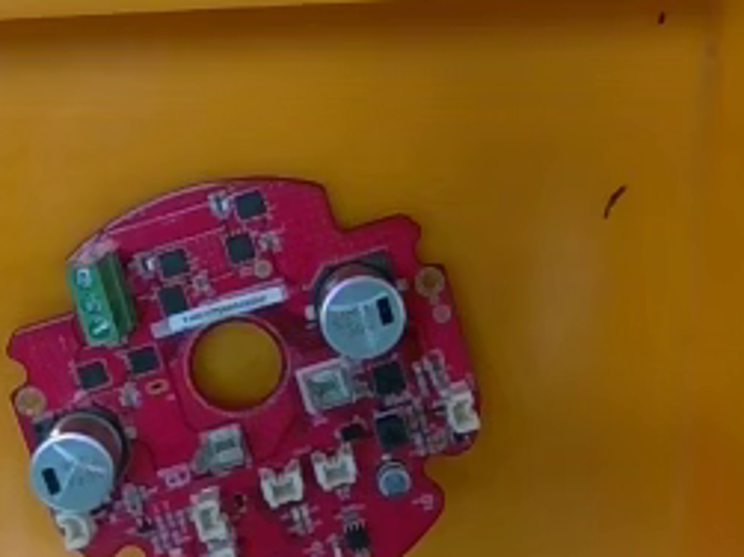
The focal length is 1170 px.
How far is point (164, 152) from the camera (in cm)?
22.8
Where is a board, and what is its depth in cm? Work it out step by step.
Pixel: (241, 392)
Edge pixels: (31, 450), (465, 342)
Size in the image = sqrt((465 - 31)**2 + (450 - 342)**2) = 447 px
Physical size ~ 8.8 cm
Distance = focal length * physical size / size in the image = 1170 * 8.8 / 447 = 23.0 cm
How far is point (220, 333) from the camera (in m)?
0.236
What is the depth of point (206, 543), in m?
0.240
